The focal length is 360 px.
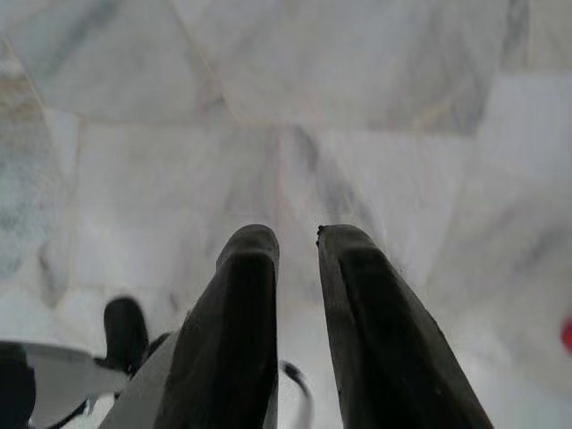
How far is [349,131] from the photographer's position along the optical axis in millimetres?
662

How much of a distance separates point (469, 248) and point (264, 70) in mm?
496

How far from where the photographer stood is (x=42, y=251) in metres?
0.674

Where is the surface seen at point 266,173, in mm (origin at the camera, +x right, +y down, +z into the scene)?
(-34, -70, 666)

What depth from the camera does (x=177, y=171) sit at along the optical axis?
2.206 ft

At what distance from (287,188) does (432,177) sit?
26.3cm

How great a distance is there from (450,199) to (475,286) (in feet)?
0.525

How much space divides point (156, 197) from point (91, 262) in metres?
0.172

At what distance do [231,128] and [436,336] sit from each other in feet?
2.125

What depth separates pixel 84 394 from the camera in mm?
413

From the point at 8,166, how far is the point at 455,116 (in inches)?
33.07

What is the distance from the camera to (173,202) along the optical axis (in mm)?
671

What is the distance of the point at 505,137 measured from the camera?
0.649m

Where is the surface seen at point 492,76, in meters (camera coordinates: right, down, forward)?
(0.380, -0.249, 0.655)

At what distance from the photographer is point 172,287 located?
0.666 m

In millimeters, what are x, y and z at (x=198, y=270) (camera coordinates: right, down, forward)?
(-159, 107, 665)

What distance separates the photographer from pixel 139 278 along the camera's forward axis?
26.28 inches

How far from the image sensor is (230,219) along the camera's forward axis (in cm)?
66.6
